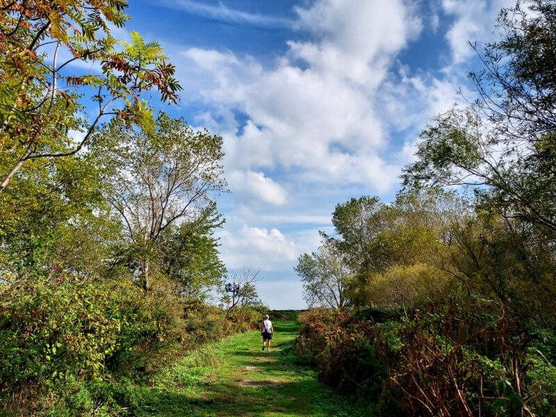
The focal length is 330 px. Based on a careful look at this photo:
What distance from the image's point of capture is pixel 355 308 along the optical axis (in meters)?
29.1

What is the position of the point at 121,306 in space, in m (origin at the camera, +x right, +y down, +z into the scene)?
(-3.84, 2.39, 8.02)

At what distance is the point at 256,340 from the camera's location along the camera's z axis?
75.6ft

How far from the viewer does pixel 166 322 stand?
9672 mm

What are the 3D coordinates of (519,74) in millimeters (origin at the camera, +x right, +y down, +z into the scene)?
(6828, -3802, 9258)

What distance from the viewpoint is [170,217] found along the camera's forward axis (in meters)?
20.9

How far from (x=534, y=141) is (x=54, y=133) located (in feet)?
37.5

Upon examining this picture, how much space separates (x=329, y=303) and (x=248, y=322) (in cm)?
1299

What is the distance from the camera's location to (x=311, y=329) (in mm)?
16984

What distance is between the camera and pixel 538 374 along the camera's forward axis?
13.5 feet

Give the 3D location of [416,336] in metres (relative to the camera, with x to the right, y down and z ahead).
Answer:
(2.09, 1.93, 4.93)

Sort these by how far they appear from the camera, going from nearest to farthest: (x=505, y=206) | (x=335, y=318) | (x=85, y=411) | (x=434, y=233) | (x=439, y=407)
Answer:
(x=439, y=407)
(x=85, y=411)
(x=505, y=206)
(x=335, y=318)
(x=434, y=233)

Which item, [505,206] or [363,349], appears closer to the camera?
[363,349]

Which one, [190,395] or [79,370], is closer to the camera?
[79,370]

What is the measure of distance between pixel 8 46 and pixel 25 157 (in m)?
1.68

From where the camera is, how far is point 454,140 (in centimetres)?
1181

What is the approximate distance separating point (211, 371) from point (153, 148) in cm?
1356

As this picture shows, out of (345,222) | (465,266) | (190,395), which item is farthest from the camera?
(345,222)

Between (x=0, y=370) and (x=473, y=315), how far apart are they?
6.48 metres

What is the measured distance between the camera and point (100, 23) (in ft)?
9.74

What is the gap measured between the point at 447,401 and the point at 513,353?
1.32 metres

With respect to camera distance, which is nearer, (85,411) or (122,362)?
(85,411)

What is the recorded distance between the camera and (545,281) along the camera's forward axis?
32.2 ft
